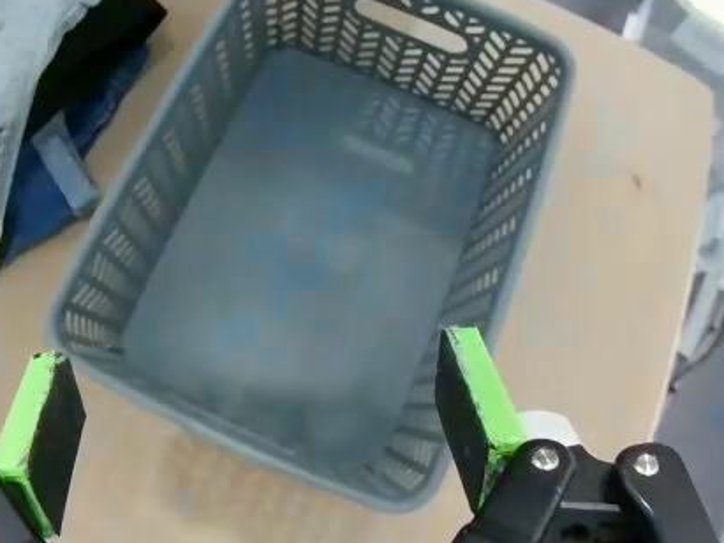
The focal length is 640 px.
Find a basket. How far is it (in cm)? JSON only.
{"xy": [325, 200], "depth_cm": 47.0}
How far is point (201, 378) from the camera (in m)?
0.423
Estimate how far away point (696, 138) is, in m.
0.503
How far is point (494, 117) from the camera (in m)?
0.478
